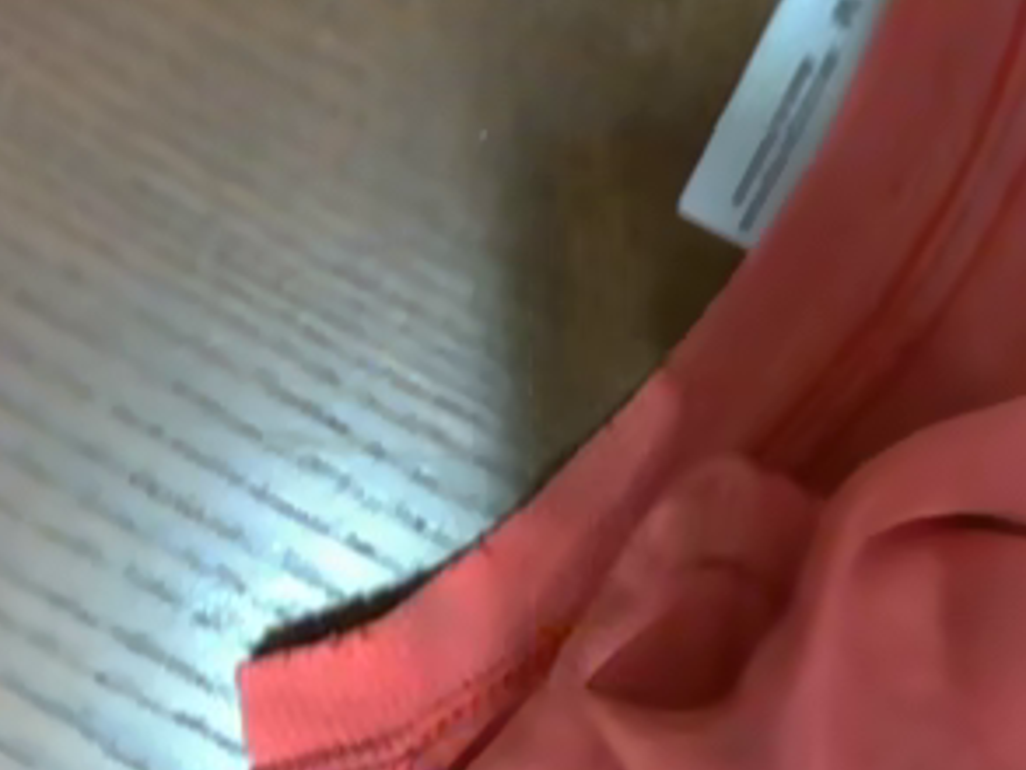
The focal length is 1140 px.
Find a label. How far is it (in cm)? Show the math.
Pixel: (779, 99)
Edge pixels: (742, 74), (830, 118)
Size in the image = √((830 - 742)² + (118 - 74)²) = 98 px
True size ≈ 1.1 cm
Depth = focal length × true size / size in the image = 1140 × 1.1 / 98 = 12.8 cm
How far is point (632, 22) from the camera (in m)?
0.126
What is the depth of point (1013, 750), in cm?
14.1
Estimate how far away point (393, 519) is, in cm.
14.1
